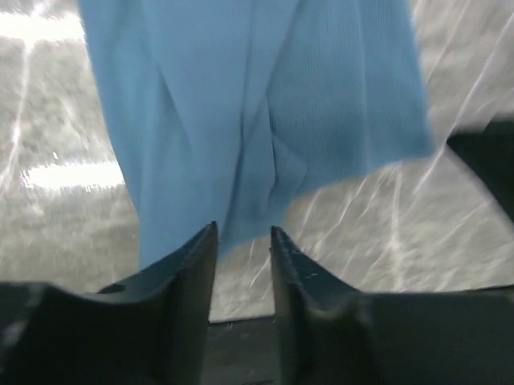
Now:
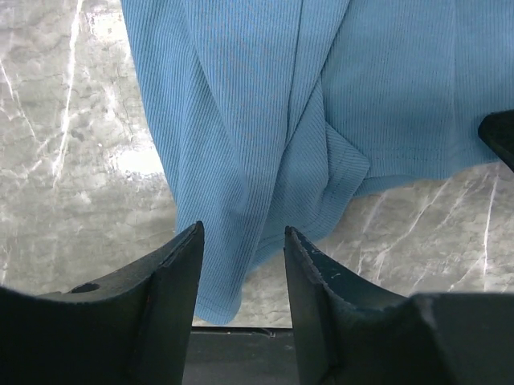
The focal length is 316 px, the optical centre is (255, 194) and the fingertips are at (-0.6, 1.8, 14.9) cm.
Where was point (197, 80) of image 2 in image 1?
[159, 93]
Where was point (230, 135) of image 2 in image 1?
[192, 143]
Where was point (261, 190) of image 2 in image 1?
[221, 192]
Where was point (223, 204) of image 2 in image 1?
[187, 206]
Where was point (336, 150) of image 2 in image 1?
[280, 155]
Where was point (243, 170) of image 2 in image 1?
[205, 175]
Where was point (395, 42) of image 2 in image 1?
[322, 67]
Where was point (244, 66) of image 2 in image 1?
[204, 79]
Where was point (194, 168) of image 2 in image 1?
[157, 174]
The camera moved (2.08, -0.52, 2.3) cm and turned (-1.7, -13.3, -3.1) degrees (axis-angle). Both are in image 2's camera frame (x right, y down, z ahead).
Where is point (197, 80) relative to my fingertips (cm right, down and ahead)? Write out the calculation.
Match in image 1: (159, 93)
Lens distortion: small
Corrected for the turn = (159, 93) rotated by (1.7, 13.3, 3.1) degrees = (240, 84)
Shift in x = 240 - 197 = 43 px
Pixels from centre = 240 - 255 = -15 px
Depth = (focal length * move right - pixels from centre * move ahead) / shift = (316 * 2.08 - (-15) * 2.3) / 43 = (657.28 - (-34.5)) / 43 = 691.78 / 43 = 16.1 cm
Right of the camera = (x - centre x) * depth / focal length = (197 - 255) * 16.1 / 316 = -3.0 cm
Down from the camera = (y - centre y) * depth / focal length = (80 - 194) * 16.1 / 316 = -5.8 cm
From the fingertips = (right, down, depth) - fingertips = (-3.0, -5.8, 16.1) - (-0.6, 1.8, 14.9) = (-2.4, -7.6, 1.2) cm
Between the fingers? no
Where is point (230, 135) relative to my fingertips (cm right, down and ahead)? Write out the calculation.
Match in image 1: (192, 143)
Lens distortion: small
Corrected for the turn = (192, 143) rotated by (1.7, 13.3, 3.1) degrees = (269, 133)
Shift in x = 269 - 230 = 39 px
Pixels from centre = 269 - 255 = 14 px
Depth = (focal length * move right - pixels from centre * move ahead) / shift = (316 * 2.08 - 14 * 2.3) / 39 = (657.28 - 32.2) / 39 = 625.08 / 39 = 16.0 cm
Right of the camera = (x - centre x) * depth / focal length = (230 - 255) * 16.0 / 316 = -1.3 cm
Down from the camera = (y - centre y) * depth / focal length = (135 - 194) * 16.0 / 316 = -3.0 cm
From the fingertips = (right, down, depth) - fingertips = (-1.3, -3.0, 16.0) - (-0.6, 1.8, 14.9) = (-0.7, -4.8, 1.1) cm
Between the fingers? no
